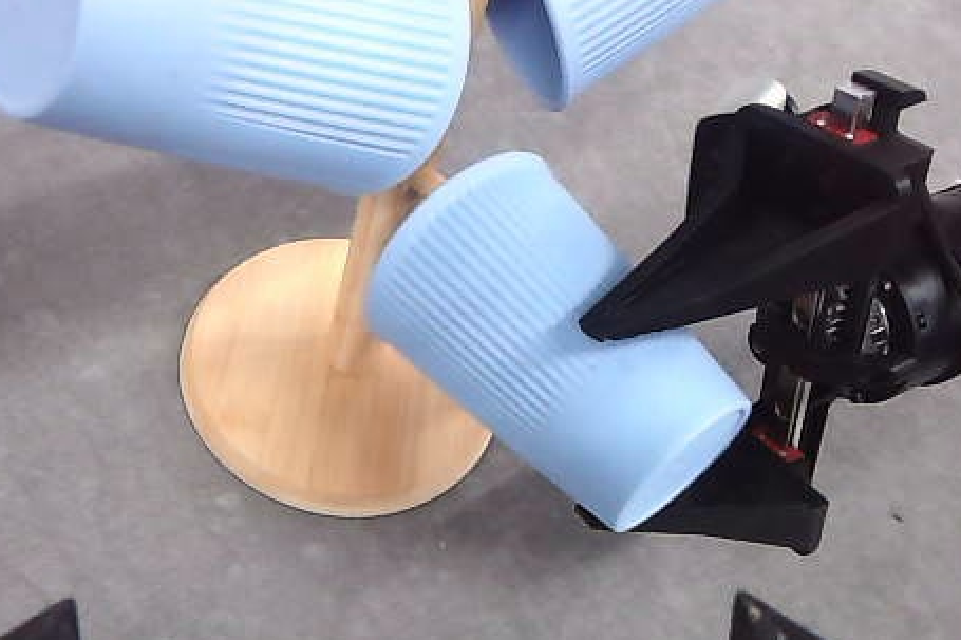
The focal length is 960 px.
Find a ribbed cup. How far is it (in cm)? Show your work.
Pixel: (491, 273)
Edge pixels: (421, 205), (684, 489)
Span in the image = √((684 - 421)² + (489 - 205)²) = 387 px
Real span ≈ 11.8 cm
Distance = focal length × real span / span in the image = 960 × 11.8 / 387 = 29.3 cm
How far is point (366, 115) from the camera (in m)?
0.253
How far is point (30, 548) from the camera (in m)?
0.390
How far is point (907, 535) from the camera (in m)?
0.474
